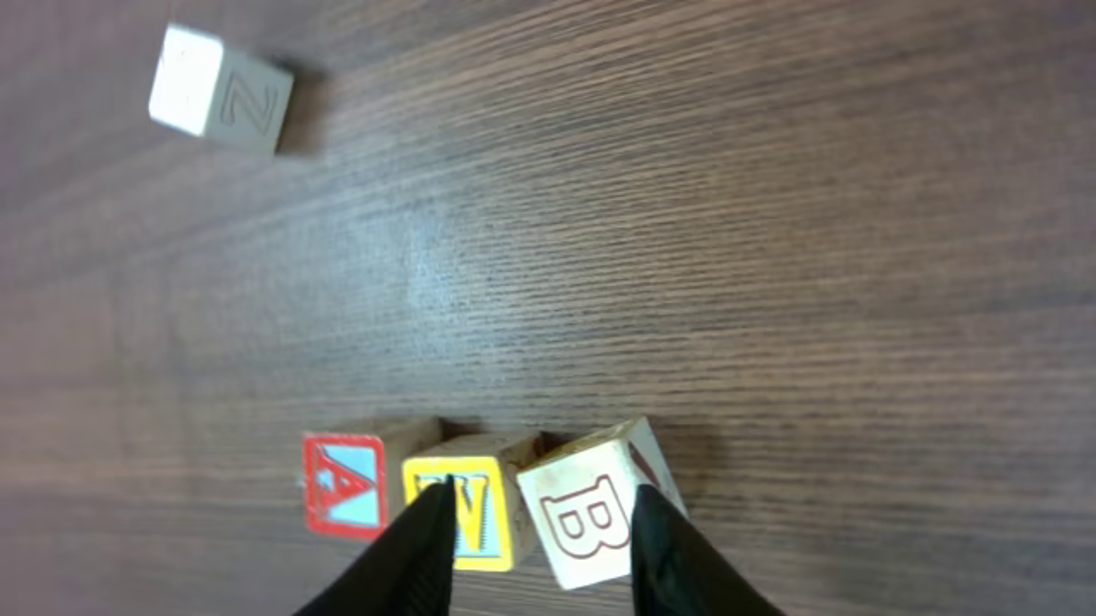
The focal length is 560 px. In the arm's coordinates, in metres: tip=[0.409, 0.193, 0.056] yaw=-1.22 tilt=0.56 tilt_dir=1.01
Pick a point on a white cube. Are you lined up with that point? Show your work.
White cube: pixel (218, 100)
Where the gripper would land: (599, 457)
Error right in the image ≈ -0.131 m
Error up in the image ≈ 0.102 m
Image right, in the arm's axes = (cos(yaw), sin(yaw)) = (cos(-1.22), sin(-1.22)) = (0.344, -0.939)
Image up, in the arm's axes = (-sin(yaw), cos(yaw)) = (0.939, 0.344)
Move = error right × image right + error up × image up = -0.131 × (0.344, -0.939) + 0.102 × (0.939, 0.344) = (0.051, 0.158) m
Target = tip + move = (0.409, 0.193) + (0.051, 0.158) = (0.460, 0.351) m
Distance to move = √(0.051² + 0.158²) = 0.166 m
Lined up (within 0.02 m)? 0.166 ≥ 0.02, so no
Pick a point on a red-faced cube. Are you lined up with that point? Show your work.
Red-faced cube: pixel (355, 454)
Where the gripper would land: (599, 457)
Error right in the image ≈ -0.071 m
Error up in the image ≈ -0.007 m
Image right, in the arm's axes = (cos(yaw), sin(yaw)) = (cos(-1.22), sin(-1.22)) = (0.344, -0.939)
Image up, in the arm's axes = (-sin(yaw), cos(yaw)) = (0.939, 0.344)
Move = error right × image right + error up × image up = -0.071 × (0.344, -0.939) + (-0.007) × (0.939, 0.344) = (-0.031, 0.064) m
Target = tip + move = (0.409, 0.193) + (-0.031, 0.064) = (0.378, 0.257) m
Distance to move = √((-0.031)² + 0.064²) = 0.071 m
Lined up (within 0.02 m)? 0.071 ≥ 0.02, so no
